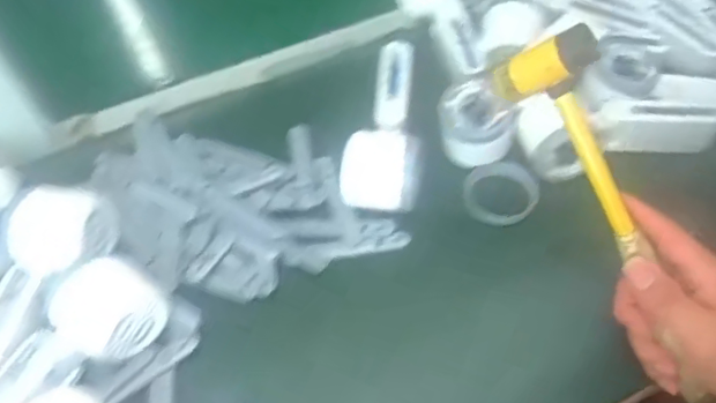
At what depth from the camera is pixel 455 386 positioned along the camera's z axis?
451 mm

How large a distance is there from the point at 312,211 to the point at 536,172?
0.607 feet

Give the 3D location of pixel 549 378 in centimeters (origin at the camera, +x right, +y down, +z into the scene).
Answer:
(13.6, 12.5, 44.5)

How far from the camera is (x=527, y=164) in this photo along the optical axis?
0.535m

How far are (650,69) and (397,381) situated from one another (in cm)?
33.8

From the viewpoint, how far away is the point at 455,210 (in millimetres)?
510

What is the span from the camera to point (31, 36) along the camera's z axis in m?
1.190

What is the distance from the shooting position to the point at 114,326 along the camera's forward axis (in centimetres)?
45.1

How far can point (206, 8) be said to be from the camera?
123.8 cm

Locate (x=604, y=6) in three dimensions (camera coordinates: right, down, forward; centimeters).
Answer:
(22.8, -17.9, 59.7)

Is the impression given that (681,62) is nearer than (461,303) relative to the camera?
No

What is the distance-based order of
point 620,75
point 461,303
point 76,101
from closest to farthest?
point 461,303
point 620,75
point 76,101

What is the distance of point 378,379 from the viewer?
1.500 ft

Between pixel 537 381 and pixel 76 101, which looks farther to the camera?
pixel 76 101

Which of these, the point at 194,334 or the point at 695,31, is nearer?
the point at 194,334

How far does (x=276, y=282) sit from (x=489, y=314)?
0.157 meters

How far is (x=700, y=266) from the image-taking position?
15.04 inches

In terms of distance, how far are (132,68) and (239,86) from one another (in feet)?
2.300

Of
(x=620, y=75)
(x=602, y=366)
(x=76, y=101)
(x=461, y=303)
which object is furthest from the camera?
(x=76, y=101)

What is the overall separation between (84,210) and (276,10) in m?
0.827

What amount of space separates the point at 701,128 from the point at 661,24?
0.404 feet

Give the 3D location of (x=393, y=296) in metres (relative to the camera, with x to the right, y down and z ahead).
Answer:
(0.027, 0.071, 0.488)

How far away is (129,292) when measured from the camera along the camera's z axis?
456 millimetres
